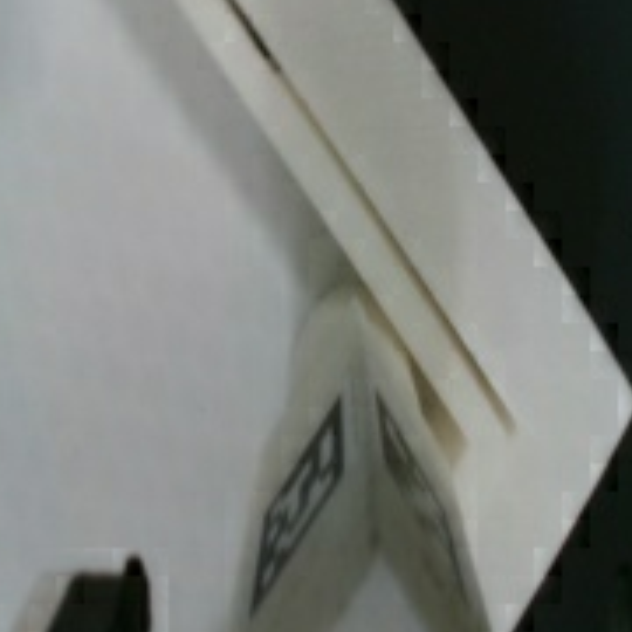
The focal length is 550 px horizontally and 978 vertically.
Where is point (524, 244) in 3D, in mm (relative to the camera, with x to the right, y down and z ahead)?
(46, -9, 119)

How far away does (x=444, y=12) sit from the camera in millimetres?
139

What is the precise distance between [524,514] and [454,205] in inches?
1.78

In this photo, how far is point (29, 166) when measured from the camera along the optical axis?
0.478 feet

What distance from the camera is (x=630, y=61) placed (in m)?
0.139

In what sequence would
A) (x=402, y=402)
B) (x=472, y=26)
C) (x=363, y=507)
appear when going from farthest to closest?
(x=472, y=26), (x=402, y=402), (x=363, y=507)

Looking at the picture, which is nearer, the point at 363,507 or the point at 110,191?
the point at 363,507

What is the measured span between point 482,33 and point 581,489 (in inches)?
2.65

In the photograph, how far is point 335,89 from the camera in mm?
115

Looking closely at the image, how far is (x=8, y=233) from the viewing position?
0.488ft

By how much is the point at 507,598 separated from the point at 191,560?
0.087m

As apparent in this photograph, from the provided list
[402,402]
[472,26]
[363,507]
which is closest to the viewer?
[363,507]

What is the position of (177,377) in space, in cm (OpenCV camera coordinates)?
(-3.8, 0.9, 15.3)

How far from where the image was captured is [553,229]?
0.479 ft

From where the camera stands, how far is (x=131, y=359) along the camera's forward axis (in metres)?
0.153

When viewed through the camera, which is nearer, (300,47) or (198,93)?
(300,47)

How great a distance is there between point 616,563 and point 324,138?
0.377 feet

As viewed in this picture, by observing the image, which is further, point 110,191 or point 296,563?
point 110,191

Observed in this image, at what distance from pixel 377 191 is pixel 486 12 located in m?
0.046

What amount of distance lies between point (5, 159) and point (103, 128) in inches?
1.01

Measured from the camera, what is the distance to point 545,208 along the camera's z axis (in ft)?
0.477

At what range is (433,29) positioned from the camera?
0.140 meters

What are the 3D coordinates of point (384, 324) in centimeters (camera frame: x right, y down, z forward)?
(1.6, 0.1, 12.9)
